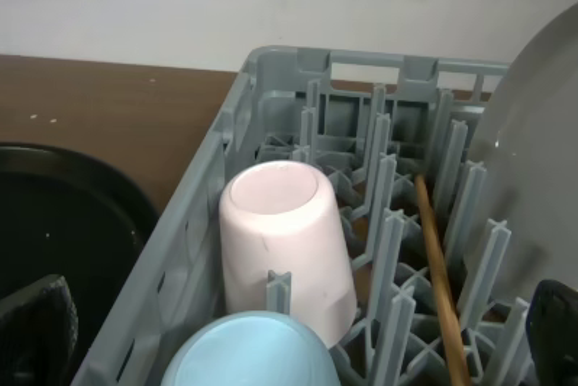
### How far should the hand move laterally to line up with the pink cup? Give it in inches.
0.2 in left.

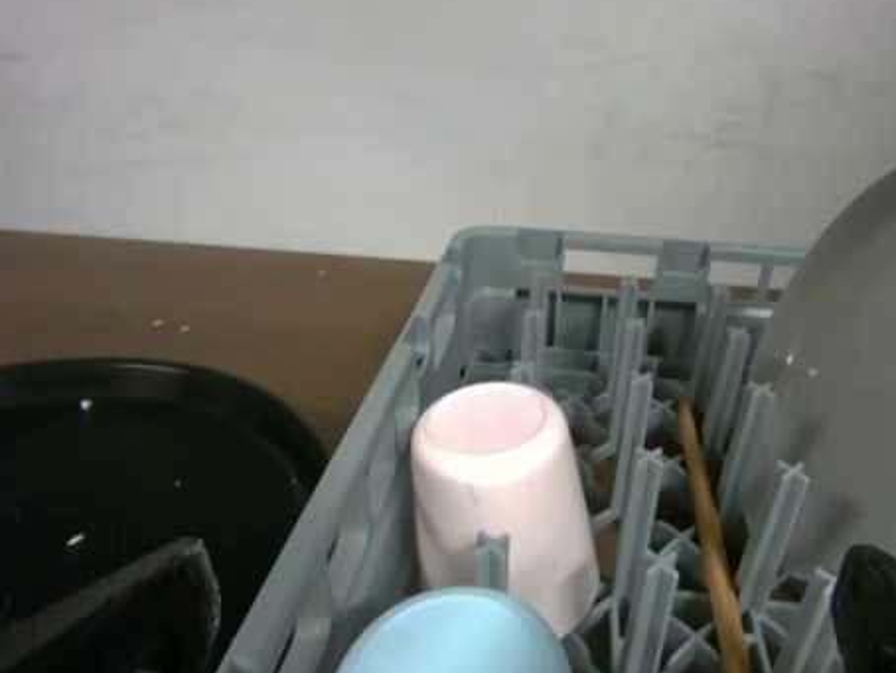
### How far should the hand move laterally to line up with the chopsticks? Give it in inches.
3.5 in right.

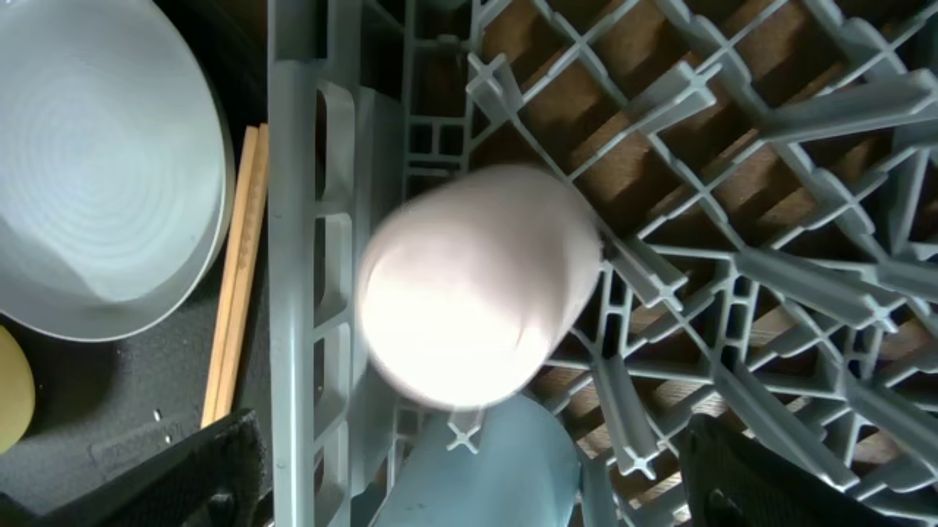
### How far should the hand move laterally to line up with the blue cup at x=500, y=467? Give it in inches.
0.5 in right.

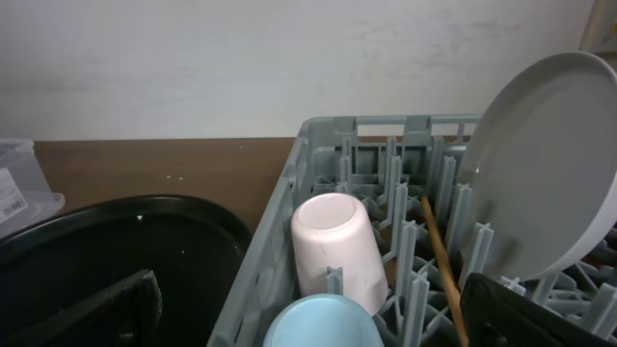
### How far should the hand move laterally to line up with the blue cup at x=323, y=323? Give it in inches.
0.3 in right.

